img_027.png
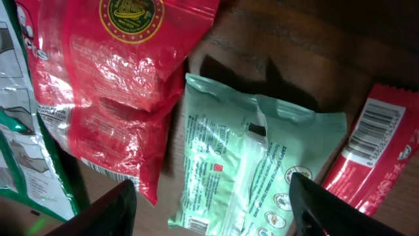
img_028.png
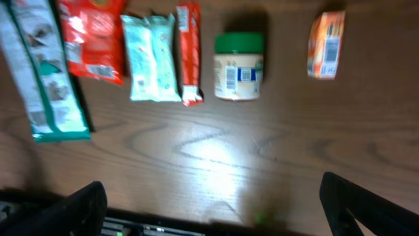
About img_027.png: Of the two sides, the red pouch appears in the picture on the right.
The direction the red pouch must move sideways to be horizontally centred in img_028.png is right.
